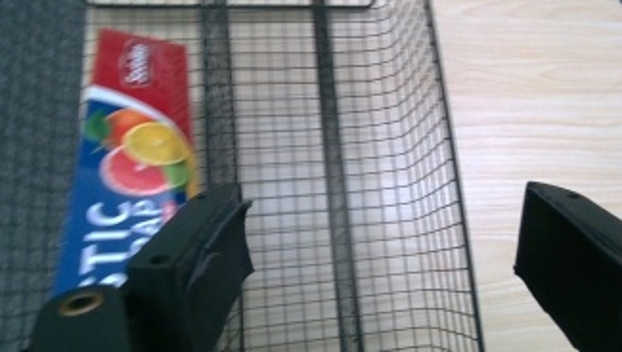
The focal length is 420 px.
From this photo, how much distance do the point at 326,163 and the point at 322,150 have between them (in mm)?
12

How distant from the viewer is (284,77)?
1.220ft

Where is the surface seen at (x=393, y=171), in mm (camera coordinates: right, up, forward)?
(72, 4, 358)

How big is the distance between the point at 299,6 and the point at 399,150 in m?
0.161

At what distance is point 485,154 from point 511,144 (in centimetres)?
2.9

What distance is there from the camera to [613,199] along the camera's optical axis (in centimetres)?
36.6

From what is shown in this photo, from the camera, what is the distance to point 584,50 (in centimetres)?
40.1

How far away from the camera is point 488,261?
0.344 m

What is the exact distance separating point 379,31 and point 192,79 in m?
0.175

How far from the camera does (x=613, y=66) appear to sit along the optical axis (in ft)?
1.311

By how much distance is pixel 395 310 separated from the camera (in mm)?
333

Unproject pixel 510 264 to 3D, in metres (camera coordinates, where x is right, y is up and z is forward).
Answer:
(0.172, -0.077, 0.345)

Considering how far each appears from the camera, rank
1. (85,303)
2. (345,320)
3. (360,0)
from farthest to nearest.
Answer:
1. (360,0)
2. (345,320)
3. (85,303)

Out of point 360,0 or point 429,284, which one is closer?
point 429,284

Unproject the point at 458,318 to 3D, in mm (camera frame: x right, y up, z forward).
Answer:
(121, -117, 330)

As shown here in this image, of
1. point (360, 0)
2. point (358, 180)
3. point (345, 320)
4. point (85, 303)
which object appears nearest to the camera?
point (85, 303)

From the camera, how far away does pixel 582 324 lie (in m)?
0.075

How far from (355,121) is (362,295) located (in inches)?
5.87

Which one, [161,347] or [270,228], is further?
[270,228]

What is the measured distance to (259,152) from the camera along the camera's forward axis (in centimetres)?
35.5

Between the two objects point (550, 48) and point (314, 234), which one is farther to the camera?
point (550, 48)

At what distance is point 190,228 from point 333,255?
27.0cm

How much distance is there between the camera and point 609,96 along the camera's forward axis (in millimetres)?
391
